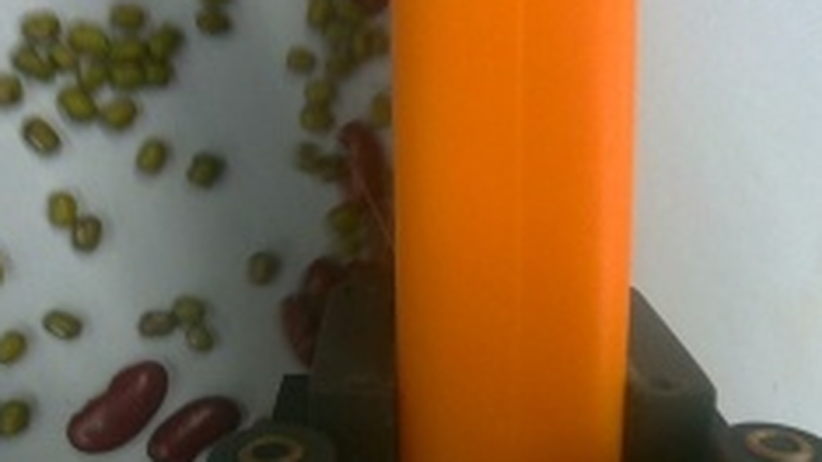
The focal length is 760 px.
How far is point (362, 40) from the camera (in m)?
0.130
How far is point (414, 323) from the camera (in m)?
0.063
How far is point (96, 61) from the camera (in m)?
0.111
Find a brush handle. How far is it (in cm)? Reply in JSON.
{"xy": [515, 187], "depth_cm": 5.8}
